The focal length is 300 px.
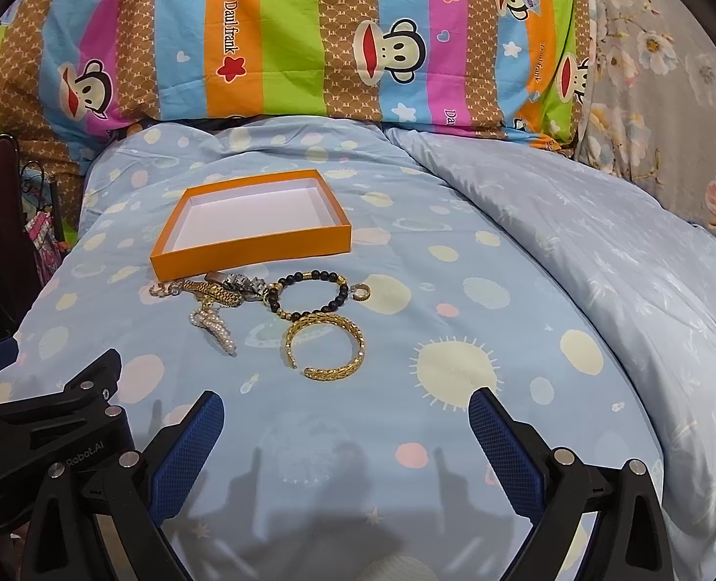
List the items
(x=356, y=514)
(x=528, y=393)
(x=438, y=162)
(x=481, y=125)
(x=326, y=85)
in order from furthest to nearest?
(x=481, y=125) → (x=326, y=85) → (x=438, y=162) → (x=528, y=393) → (x=356, y=514)

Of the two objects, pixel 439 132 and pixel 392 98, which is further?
pixel 439 132

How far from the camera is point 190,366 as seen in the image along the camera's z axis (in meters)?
0.198

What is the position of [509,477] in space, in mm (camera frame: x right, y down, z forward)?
(48, 57, 73)

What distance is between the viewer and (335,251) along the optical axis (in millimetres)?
310

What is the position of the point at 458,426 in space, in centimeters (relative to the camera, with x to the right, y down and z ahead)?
(6.5, 8.6, 17.5)

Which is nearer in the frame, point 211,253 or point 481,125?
point 211,253

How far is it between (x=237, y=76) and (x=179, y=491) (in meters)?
0.757

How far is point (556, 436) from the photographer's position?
165 mm

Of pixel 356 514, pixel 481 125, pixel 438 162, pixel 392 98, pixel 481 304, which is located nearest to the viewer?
pixel 356 514

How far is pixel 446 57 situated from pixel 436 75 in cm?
6.8

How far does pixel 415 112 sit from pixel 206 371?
0.779 metres

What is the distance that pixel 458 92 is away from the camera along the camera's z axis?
0.701m

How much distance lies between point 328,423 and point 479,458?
0.098 m

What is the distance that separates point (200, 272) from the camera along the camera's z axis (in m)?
0.280

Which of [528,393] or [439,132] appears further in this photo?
[439,132]

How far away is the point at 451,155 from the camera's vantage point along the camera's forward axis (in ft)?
1.838

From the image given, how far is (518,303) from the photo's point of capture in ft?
0.894

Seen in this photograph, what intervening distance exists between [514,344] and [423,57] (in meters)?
0.760

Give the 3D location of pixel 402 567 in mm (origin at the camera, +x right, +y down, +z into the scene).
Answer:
(25, 140, 106)

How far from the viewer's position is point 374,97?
0.670 m

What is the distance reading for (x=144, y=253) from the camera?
31.5cm

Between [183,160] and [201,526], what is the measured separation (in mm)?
715
